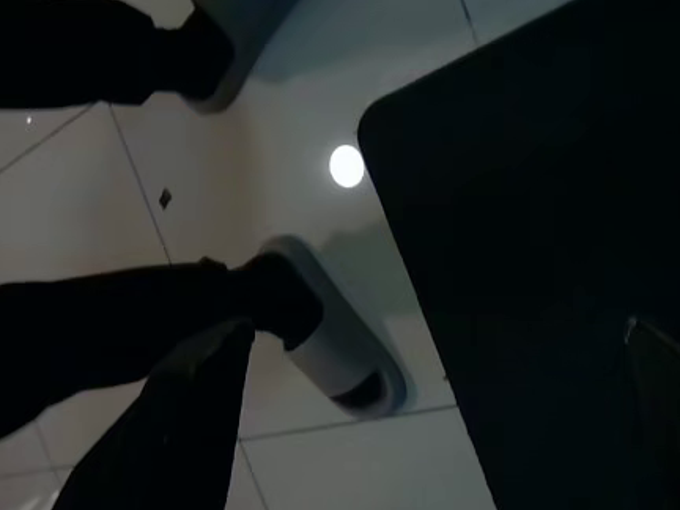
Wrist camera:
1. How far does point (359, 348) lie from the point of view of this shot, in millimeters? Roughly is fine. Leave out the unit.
764
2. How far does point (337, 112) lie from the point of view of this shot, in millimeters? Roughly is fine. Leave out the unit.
726
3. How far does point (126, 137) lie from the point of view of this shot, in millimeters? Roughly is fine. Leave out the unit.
953
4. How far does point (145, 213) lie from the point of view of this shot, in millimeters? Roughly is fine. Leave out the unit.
961
